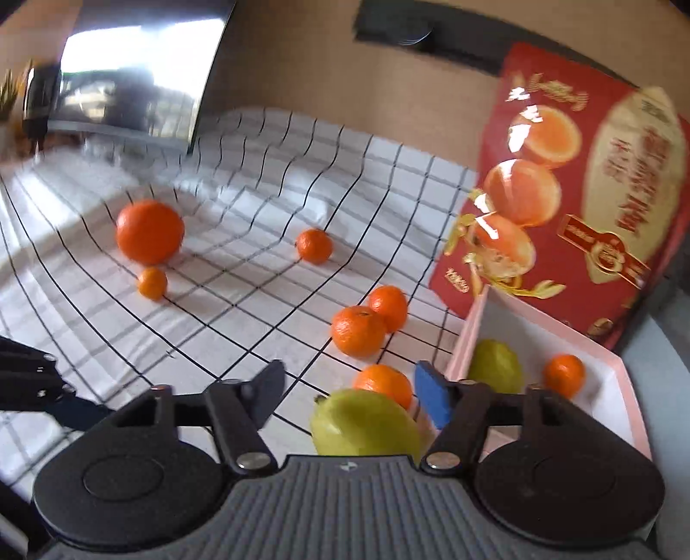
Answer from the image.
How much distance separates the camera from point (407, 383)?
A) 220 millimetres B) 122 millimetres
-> A)
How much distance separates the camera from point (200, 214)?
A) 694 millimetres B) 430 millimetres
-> B)
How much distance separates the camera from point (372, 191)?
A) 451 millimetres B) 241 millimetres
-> A)
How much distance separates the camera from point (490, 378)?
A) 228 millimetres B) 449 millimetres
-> A)
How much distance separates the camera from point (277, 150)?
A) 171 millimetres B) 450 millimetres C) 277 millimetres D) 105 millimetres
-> B)
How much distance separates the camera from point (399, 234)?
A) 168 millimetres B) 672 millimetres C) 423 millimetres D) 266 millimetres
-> C)
